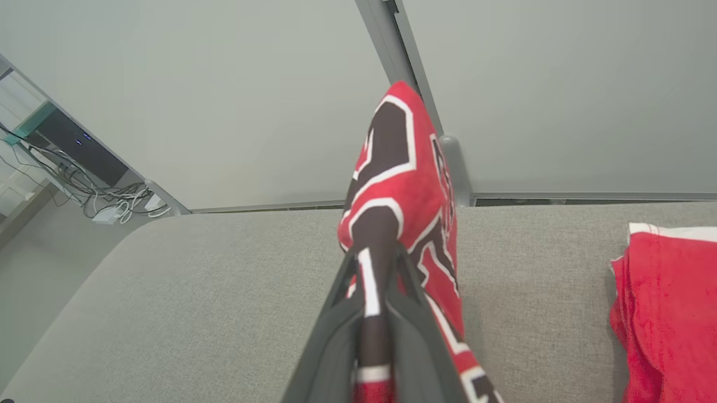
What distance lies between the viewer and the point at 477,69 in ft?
1.733

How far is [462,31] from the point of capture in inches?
19.54

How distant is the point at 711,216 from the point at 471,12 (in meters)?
0.370

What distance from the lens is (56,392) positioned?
40.5cm

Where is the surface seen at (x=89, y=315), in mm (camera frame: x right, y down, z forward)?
(-389, 165, 492)

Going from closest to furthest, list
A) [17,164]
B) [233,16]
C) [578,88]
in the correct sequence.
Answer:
[578,88] → [233,16] → [17,164]

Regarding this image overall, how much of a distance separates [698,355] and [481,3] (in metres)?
0.456

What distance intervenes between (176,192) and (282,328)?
0.989 meters

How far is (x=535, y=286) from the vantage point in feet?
0.859

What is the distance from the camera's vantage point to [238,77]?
706mm

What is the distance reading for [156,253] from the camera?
0.541 meters

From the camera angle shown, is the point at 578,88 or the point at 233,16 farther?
the point at 233,16

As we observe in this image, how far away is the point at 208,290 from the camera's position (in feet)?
1.358

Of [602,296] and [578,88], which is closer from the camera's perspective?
[602,296]

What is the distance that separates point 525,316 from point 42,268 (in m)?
2.152

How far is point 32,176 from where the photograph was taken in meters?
2.078

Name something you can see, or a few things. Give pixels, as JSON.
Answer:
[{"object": "garment", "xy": [397, 178]}]

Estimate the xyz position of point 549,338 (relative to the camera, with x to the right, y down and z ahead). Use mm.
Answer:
(133, 95, 229)
